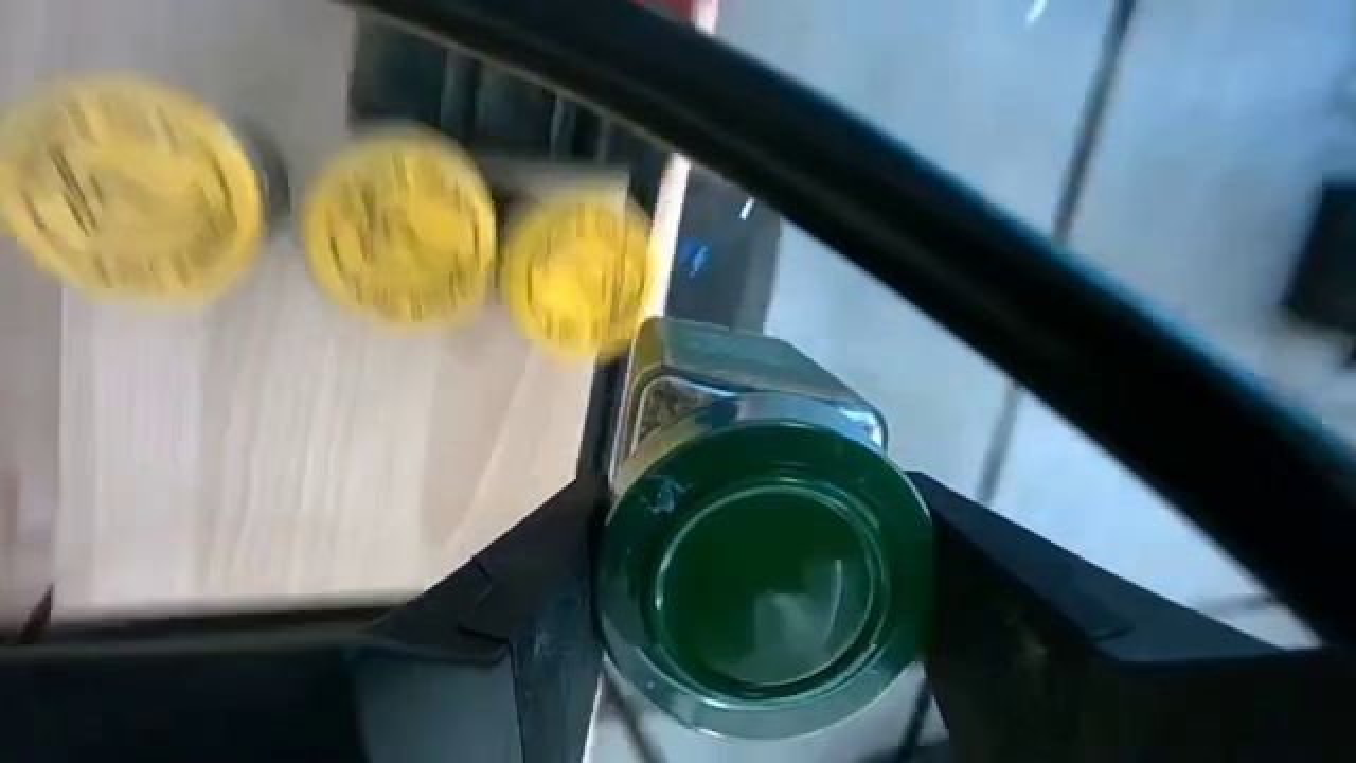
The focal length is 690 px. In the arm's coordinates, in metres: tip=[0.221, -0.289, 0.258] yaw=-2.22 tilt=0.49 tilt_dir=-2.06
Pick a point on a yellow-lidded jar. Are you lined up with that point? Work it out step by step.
Yellow-lidded jar: pixel (397, 219)
Spot straight below the gripper: (756, 503)
Error right in the image ~ -0.037 m
Error up in the image ~ 0.041 m
Image right, in the arm's axes = (cos(yaw), sin(yaw)) = (cos(-2.22), sin(-2.22)) = (-0.605, -0.797)
Image up, in the arm's axes = (-sin(yaw), cos(yaw)) = (0.797, -0.605)
Move = error right * image right + error up * image up = -0.037 * (-0.605, -0.797) + 0.041 * (0.797, -0.605) = (0.055, 0.005) m
Target = tip + move = (0.221, -0.289) + (0.055, 0.005) = (0.276, -0.284) m
Length of the move = sqrt(0.055**2 + 0.005**2) = 0.055 m
Lined up (within 0.02 m)? 0.055 >= 0.02, so no
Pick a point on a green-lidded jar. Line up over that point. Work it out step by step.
Green-lidded jar: pixel (765, 560)
Spot straight below the gripper: (756, 503)
Error right in the image ~ -0.011 m
Error up in the image ~ 0.003 m
Image right, in the arm's axes = (cos(yaw), sin(yaw)) = (cos(-2.22), sin(-2.22)) = (-0.605, -0.797)
Image up, in the arm's axes = (-sin(yaw), cos(yaw)) = (0.797, -0.605)
Move = error right * image right + error up * image up = -0.011 * (-0.605, -0.797) + 0.003 * (0.797, -0.605) = (0.009, 0.007) m
Target = tip + move = (0.221, -0.289) + (0.009, 0.007) = (0.230, -0.282) m
Length of the move = sqrt(0.009**2 + 0.007**2) = 0.011 m
Lined up before the move (within 0.02 m)? 0.011 < 0.02, so yes
